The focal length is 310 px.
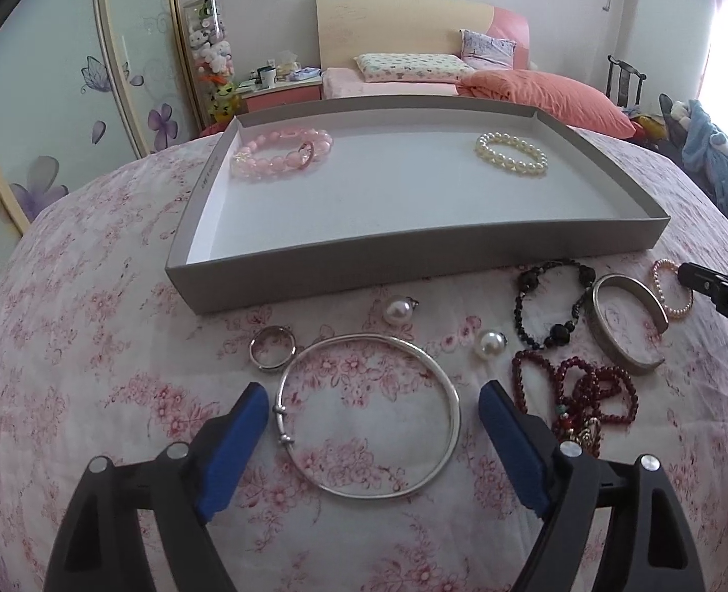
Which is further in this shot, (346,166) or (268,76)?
(268,76)

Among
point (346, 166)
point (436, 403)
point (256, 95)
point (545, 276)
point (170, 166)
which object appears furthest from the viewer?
point (256, 95)

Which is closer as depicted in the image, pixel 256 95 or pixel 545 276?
pixel 545 276

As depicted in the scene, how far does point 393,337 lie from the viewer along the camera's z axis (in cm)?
13.5

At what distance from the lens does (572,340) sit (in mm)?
129

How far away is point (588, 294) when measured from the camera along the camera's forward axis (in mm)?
143

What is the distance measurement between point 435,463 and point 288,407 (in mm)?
61

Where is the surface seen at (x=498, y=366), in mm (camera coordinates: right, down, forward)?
(58, 30, 124)

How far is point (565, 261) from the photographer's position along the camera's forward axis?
0.158m

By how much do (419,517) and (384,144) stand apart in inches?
10.38

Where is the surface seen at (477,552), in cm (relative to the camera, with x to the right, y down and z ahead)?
(4.0, 9.1, 7.7)

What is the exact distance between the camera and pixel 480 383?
0.119 meters

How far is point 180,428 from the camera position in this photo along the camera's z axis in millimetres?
109

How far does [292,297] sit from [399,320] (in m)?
0.051

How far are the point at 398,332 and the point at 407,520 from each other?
7.9 cm

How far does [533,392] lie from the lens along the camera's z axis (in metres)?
0.115

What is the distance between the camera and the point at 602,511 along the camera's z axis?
3.01 inches
